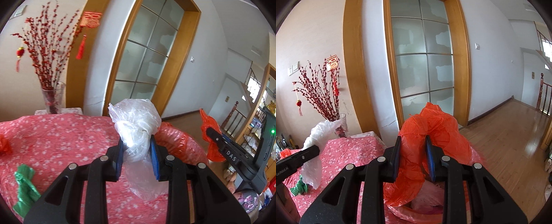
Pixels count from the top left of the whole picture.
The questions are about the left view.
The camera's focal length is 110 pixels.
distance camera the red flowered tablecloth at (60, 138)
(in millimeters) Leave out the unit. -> 225
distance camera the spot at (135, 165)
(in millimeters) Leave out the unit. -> 98
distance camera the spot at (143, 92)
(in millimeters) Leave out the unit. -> 1618
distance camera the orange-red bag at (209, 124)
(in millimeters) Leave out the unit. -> 189
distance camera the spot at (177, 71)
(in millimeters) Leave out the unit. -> 1339
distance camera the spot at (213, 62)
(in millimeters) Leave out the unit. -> 1911
